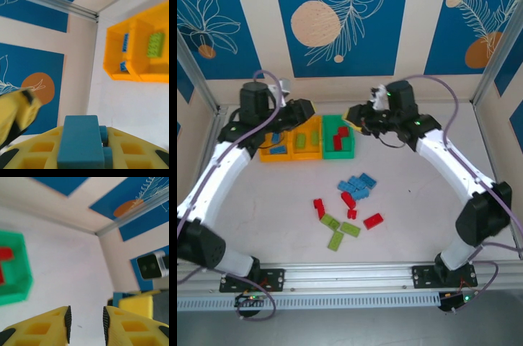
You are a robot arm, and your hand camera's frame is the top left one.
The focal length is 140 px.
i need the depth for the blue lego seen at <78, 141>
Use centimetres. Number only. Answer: 6.4
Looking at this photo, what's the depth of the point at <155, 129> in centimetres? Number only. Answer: 37.4
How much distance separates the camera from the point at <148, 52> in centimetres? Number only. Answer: 38.8
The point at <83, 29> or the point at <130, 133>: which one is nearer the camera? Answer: point at <130, 133>
